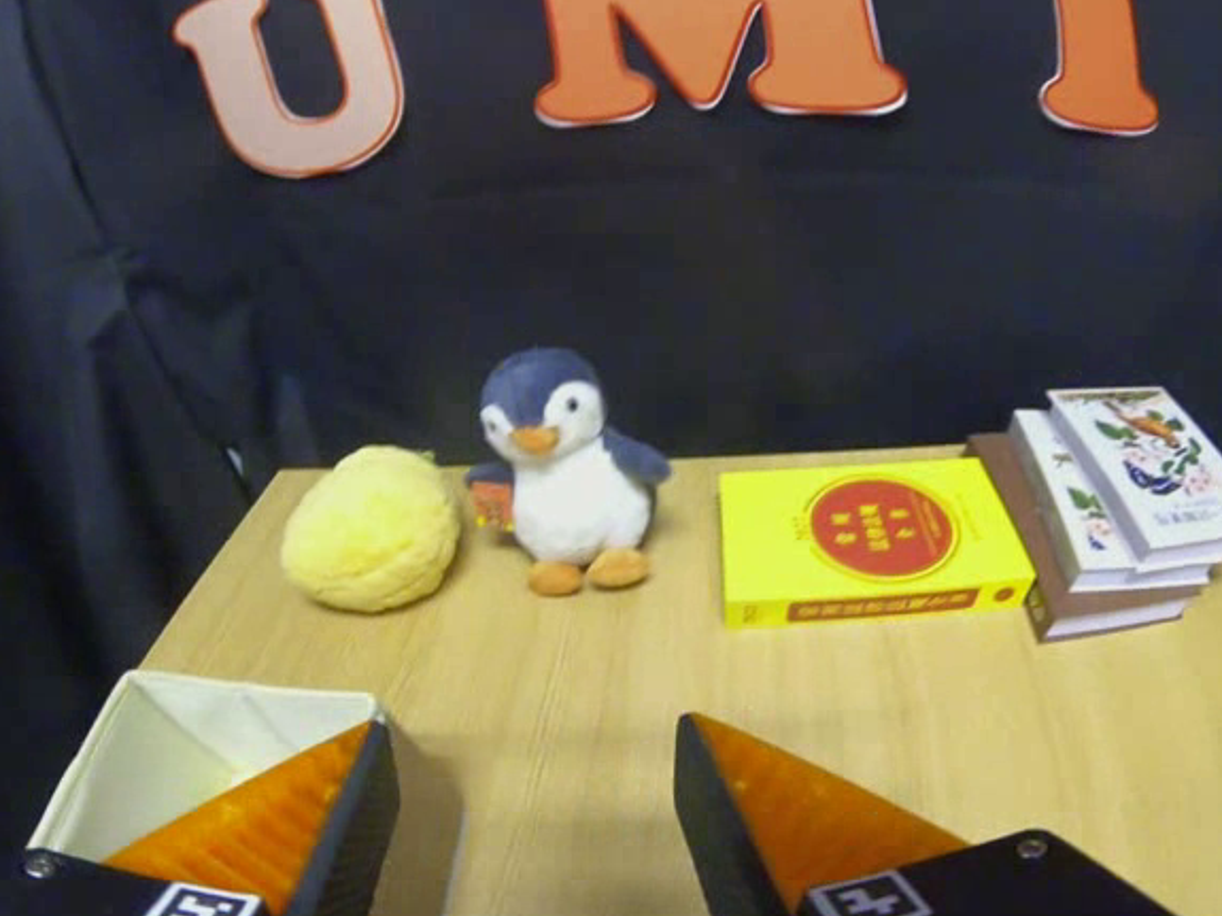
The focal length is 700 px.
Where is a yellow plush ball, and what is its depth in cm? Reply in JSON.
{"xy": [370, 530], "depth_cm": 56.1}
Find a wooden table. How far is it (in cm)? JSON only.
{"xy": [613, 849], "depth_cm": 37.0}
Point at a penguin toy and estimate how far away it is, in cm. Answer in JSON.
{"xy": [564, 475], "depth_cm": 56.2}
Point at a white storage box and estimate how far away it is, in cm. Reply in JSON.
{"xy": [166, 749], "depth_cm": 38.4}
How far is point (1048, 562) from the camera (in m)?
0.44
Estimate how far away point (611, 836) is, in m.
0.38
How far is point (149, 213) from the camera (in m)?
0.86
